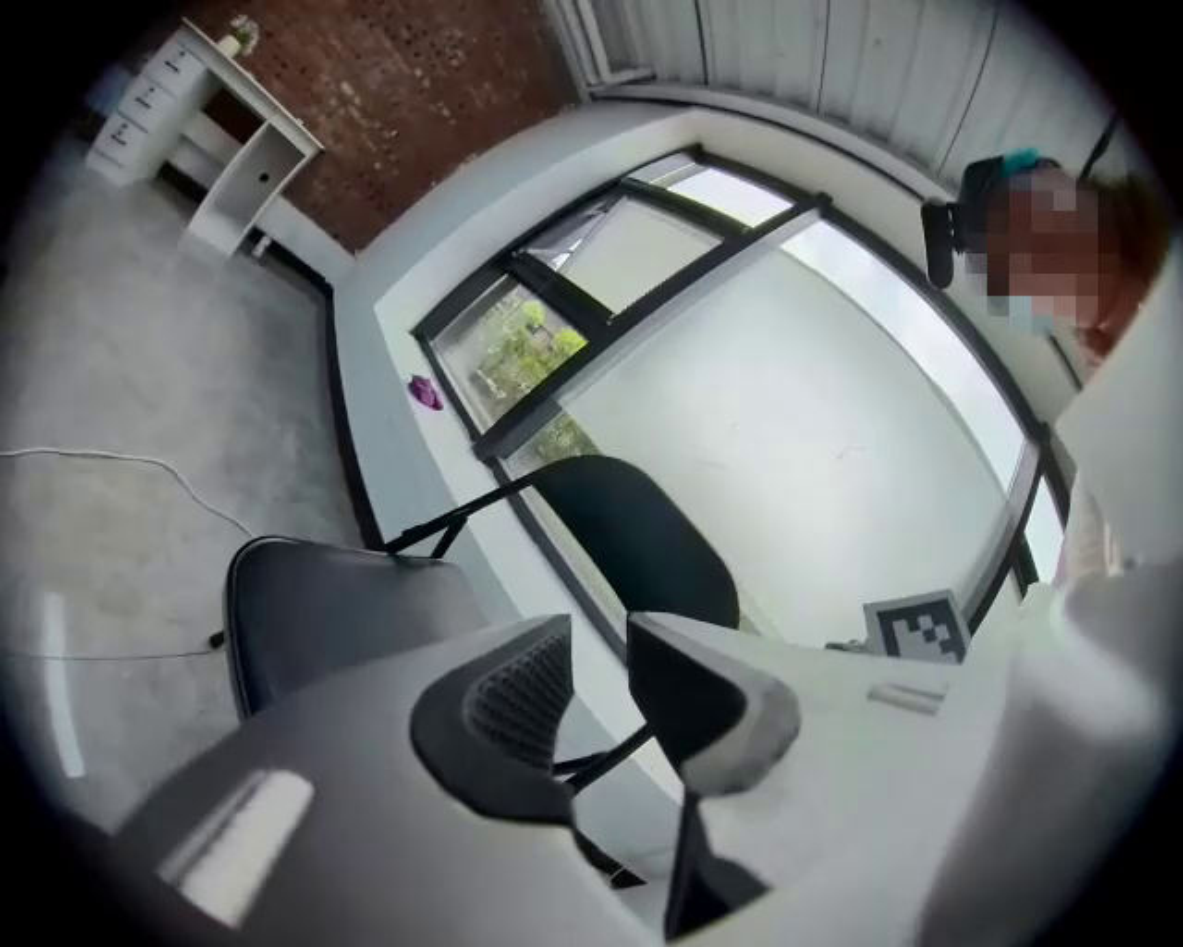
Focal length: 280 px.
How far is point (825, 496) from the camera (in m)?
0.730
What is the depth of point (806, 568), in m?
0.709
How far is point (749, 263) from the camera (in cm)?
93.2
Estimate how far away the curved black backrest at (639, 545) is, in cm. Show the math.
Physical size ≈ 16.4 cm
Opposite edges: (604, 573), (681, 513)
Size in the image = sqrt((681 - 604)^2 + (573 - 513)^2) = 98 px
Distance = focal length * physical size / size in the image = 280 * 16.4 / 98 = 46.9 cm
